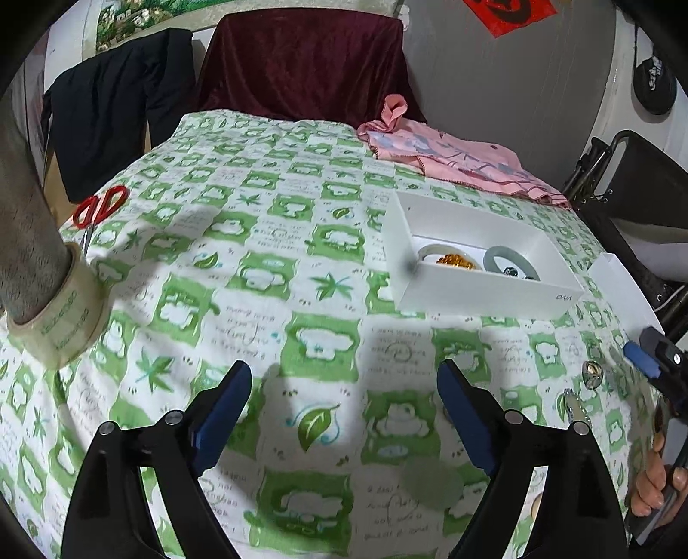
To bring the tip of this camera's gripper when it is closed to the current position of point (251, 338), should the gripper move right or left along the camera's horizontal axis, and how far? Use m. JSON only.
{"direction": "left", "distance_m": 0.054}

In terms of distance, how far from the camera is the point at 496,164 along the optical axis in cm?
49.7

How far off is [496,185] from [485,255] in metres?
0.248

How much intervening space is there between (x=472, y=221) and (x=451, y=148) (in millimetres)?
330

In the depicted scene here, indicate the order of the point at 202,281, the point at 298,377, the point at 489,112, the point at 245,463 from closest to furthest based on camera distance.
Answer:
the point at 245,463 < the point at 298,377 < the point at 202,281 < the point at 489,112

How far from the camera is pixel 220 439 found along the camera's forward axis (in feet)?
0.241

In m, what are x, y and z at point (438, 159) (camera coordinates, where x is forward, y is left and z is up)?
(0.369, -0.151, 0.215)

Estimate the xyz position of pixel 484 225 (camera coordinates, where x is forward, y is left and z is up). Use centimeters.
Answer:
(23.2, -13.8, 6.7)

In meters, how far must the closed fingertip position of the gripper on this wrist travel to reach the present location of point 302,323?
0.042

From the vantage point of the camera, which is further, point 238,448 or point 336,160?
point 336,160

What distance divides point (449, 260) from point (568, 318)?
15.9 centimetres

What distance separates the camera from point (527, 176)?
546mm

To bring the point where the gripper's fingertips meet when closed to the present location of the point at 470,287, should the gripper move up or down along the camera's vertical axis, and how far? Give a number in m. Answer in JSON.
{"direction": "up", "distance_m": 0.038}

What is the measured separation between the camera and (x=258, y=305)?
6.38 inches

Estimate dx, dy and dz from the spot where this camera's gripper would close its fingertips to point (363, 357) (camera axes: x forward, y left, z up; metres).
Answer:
(0.022, -0.011, -0.003)

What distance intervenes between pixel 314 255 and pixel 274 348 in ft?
0.280

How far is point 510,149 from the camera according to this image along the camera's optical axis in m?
0.653

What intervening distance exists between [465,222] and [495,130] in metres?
0.688

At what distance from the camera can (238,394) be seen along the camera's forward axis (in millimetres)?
95

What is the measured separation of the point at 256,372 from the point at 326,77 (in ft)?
1.856

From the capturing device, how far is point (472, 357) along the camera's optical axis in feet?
0.534

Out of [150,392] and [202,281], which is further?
[202,281]

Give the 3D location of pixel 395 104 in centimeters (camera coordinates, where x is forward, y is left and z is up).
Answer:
(45.0, -10.6, 39.9)

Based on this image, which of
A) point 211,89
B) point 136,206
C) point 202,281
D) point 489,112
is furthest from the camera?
point 489,112

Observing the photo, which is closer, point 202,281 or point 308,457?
point 308,457

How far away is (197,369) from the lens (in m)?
0.126

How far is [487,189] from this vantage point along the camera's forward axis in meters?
0.379
